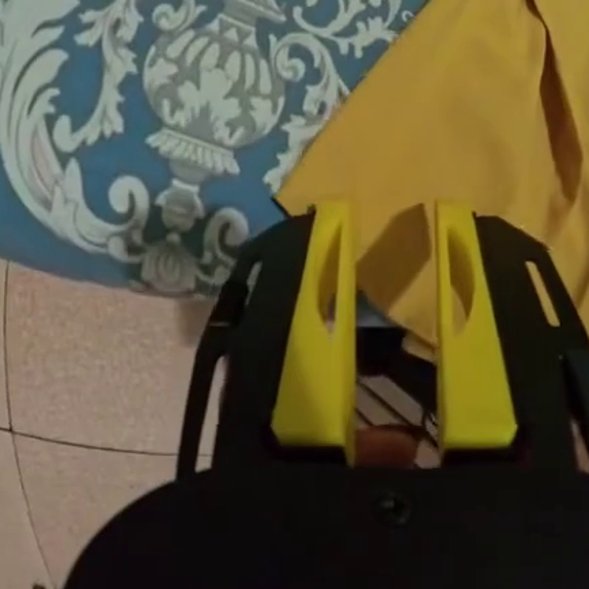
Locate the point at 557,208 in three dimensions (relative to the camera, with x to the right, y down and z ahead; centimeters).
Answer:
(22.9, -7.0, 27.7)

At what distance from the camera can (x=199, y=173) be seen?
0.648 feet

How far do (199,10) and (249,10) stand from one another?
0.030m

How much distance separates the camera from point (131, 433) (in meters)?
0.850

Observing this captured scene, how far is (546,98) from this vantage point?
0.261 meters

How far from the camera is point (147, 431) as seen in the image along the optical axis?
86.1cm

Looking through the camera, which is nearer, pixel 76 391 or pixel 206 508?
pixel 206 508

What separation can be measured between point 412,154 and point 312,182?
0.242 feet

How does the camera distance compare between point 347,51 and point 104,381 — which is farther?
point 104,381

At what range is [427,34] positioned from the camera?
0.700 feet

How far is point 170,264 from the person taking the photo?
0.694 feet

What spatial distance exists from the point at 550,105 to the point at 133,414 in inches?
37.13

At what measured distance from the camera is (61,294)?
2.469 feet

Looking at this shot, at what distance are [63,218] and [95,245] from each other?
0.075ft

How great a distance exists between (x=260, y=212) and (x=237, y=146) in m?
0.039

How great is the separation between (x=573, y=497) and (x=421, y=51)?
0.264 meters

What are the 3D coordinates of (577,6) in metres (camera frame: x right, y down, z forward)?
(0.297, -0.311, 0.257)

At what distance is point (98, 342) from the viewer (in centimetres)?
79.4

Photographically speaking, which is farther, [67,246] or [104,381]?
[104,381]

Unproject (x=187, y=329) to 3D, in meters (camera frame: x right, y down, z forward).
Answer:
(-0.236, 0.080, 0.848)

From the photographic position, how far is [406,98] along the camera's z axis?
22.0 centimetres

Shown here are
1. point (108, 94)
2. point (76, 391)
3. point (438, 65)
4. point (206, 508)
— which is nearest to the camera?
point (206, 508)

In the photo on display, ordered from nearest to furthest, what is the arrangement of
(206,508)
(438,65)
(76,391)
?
(206,508), (438,65), (76,391)
